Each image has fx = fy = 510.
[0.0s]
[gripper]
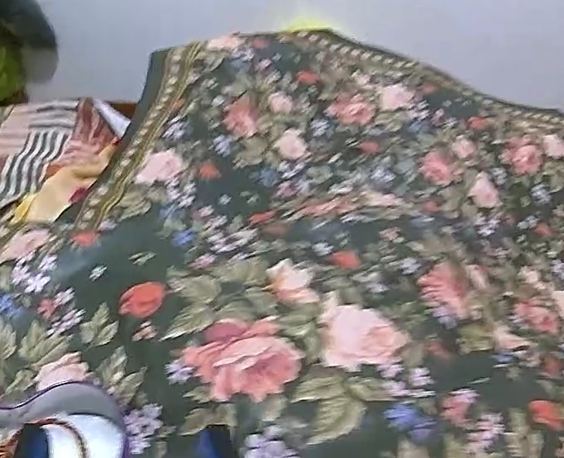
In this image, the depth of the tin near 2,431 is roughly 21.3 centimetres.
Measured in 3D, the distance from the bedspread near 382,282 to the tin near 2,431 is 27.2 centimetres.
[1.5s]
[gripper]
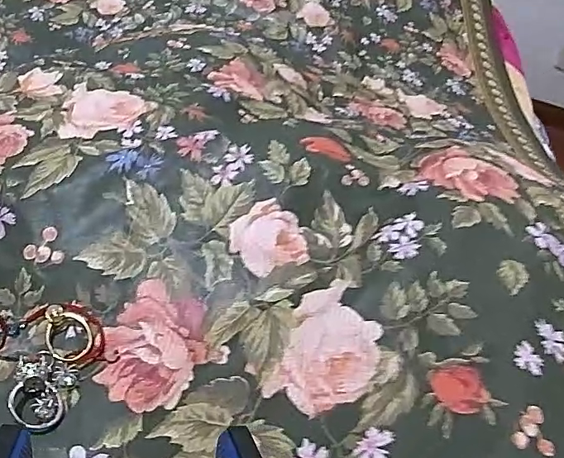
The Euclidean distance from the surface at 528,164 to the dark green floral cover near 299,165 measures 33.6 centimetres.
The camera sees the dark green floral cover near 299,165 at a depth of 24.2 centimetres.
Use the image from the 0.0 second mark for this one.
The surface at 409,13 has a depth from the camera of 134.9 centimetres.
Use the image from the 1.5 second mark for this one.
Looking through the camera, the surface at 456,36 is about 65.2 centimetres away.
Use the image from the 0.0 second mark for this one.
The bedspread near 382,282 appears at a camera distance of 37.1 centimetres.
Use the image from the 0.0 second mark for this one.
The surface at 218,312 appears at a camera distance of 29.5 centimetres.
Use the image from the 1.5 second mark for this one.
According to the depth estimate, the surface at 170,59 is 39.5 centimetres from the camera.
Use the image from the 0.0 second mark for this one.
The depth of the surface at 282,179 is 61.5 centimetres.
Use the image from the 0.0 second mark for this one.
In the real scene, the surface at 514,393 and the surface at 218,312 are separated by 18.6 centimetres, point to point.
